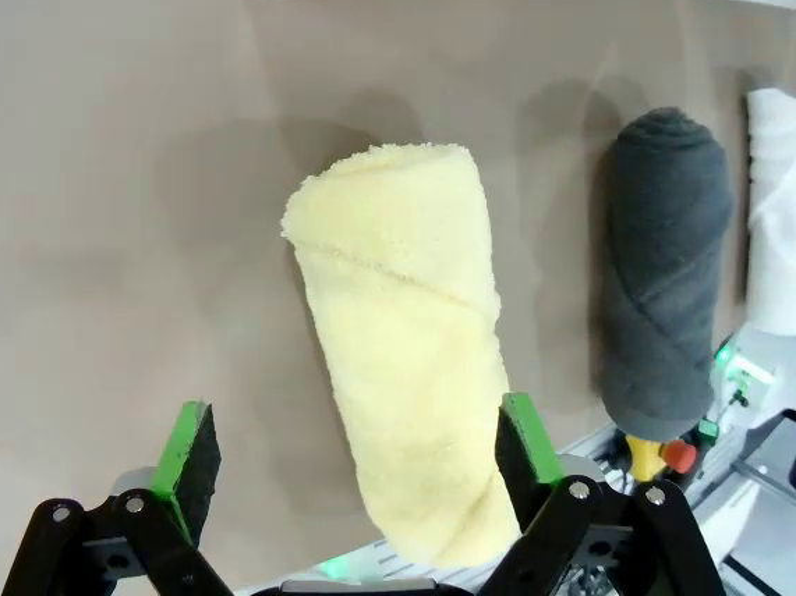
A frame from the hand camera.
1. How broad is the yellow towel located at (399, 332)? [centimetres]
7.2
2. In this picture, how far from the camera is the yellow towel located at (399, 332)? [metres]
0.186
